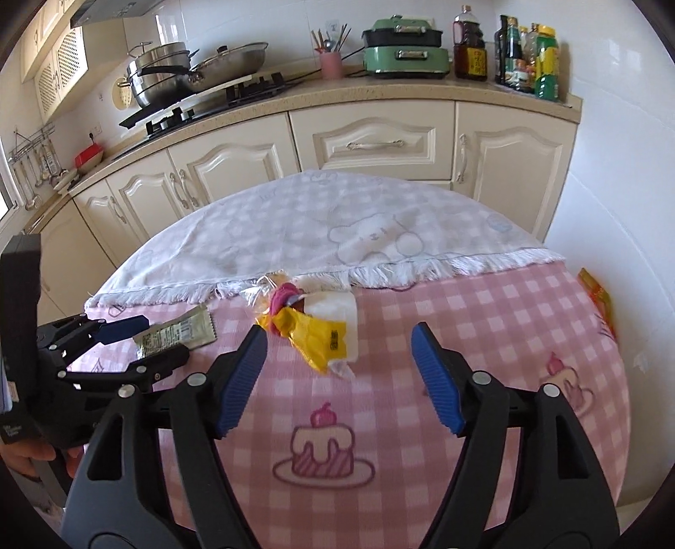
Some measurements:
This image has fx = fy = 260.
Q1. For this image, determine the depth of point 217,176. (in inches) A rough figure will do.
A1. 27

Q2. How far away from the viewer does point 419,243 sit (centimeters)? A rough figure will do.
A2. 22

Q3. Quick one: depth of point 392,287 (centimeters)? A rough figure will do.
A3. 19

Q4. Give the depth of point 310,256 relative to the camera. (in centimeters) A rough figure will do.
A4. 23

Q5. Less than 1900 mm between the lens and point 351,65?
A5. yes

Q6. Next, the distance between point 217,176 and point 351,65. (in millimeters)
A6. 684

